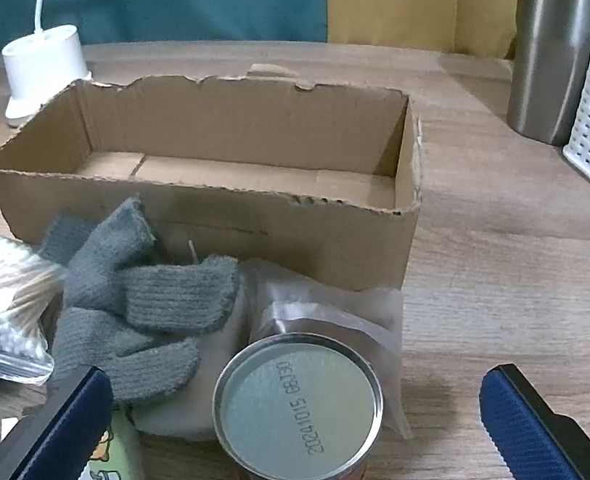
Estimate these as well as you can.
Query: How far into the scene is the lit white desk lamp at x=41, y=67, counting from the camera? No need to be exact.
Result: 40cm
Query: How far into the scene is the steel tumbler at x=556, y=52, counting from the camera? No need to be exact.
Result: 30cm
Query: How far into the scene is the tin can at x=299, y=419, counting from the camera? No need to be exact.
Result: 14cm
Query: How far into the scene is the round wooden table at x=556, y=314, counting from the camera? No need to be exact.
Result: 23cm
